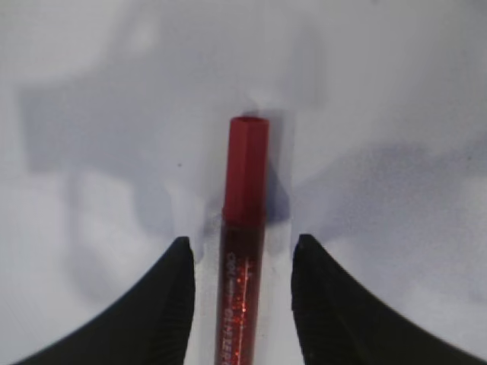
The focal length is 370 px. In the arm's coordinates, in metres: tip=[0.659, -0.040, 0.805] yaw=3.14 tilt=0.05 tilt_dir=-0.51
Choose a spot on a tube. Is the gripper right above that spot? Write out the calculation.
Tube: pixel (243, 252)
Going straight down, the gripper lands at: (241, 246)
Offset right in the picture ~ 0.001 m
Offset up in the picture ~ 0.002 m
Picture right, in the arm's axes = (cos(yaw), sin(yaw)) = (cos(3.14), sin(3.14)) = (-1.000, 0.002)
Picture up, in the arm's axes = (-sin(yaw), cos(yaw)) = (-0.002, -1.000)
Move = offset right * picture right + offset up * picture up = 0.001 * (-1.000, 0.002) + 0.002 * (-0.002, -1.000) = (-0.001, -0.002) m
New position = tip + move = (0.659, -0.040) + (-0.001, -0.002) = (0.658, -0.042) m
Distance to move = sqrt((-0.001)**2 + (-0.002)**2) = 0.002 m
Lined up (within 0.02 m)? 0.002 < 0.02, so yes
